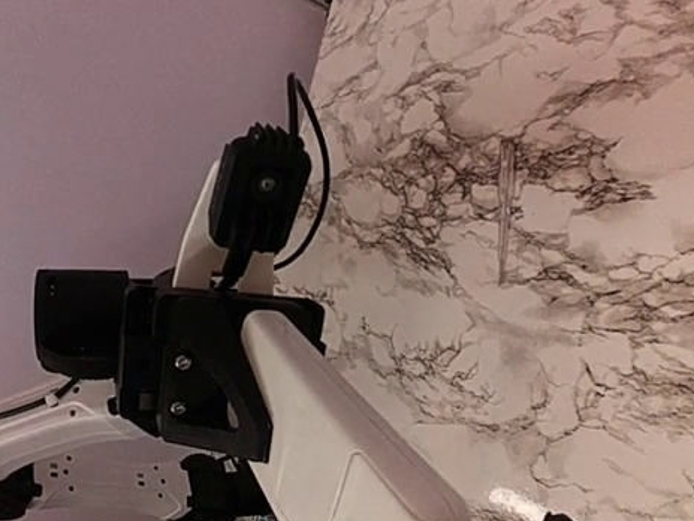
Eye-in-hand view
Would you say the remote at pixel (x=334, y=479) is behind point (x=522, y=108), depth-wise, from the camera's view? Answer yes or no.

No

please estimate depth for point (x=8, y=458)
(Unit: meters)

0.343 meters

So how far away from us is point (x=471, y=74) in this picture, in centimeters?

50.2 centimeters

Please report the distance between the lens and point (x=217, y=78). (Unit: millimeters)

767 millimeters

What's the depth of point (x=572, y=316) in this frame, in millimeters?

372 millimeters

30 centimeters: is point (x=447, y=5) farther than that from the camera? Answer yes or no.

Yes

